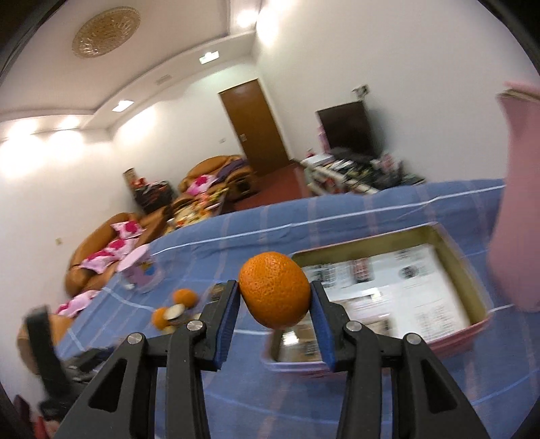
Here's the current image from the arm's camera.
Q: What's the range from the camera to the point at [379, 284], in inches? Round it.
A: 9
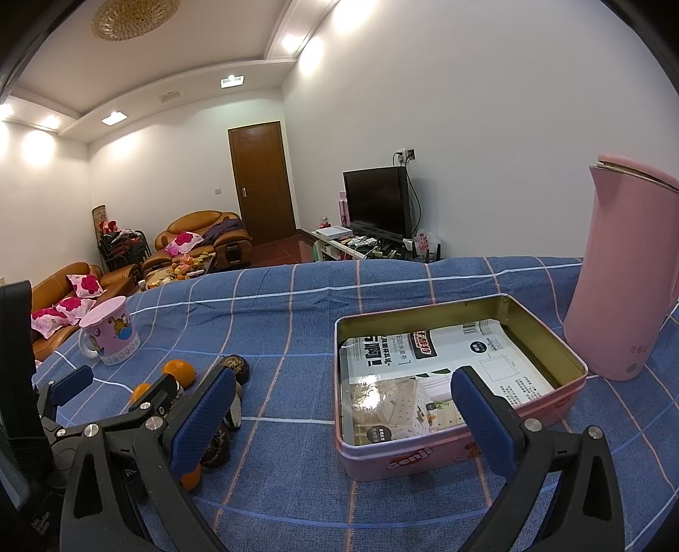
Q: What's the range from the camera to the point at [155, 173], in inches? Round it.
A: 121
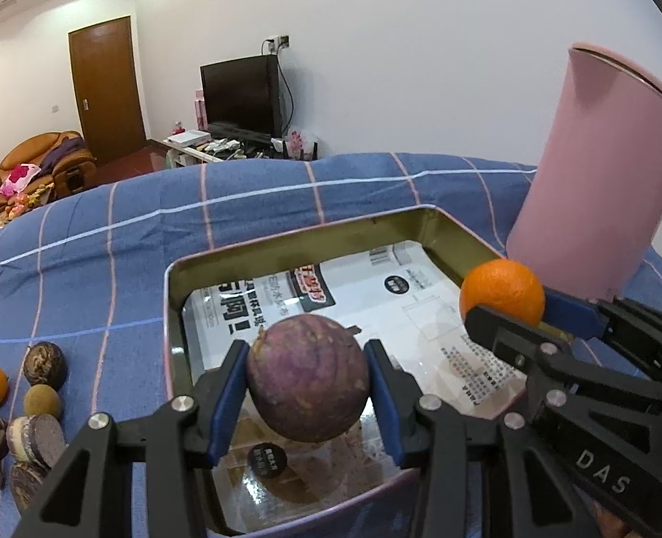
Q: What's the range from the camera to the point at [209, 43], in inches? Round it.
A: 62
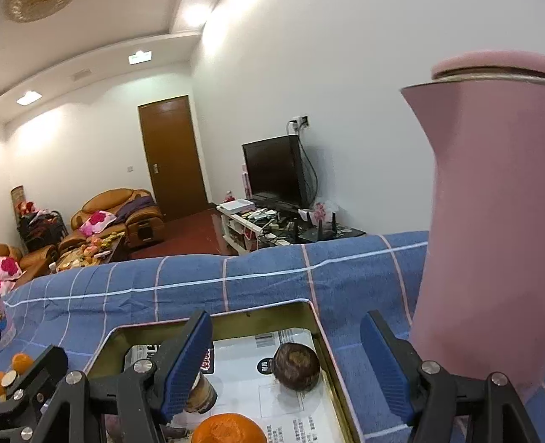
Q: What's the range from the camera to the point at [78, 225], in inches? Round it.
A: 120
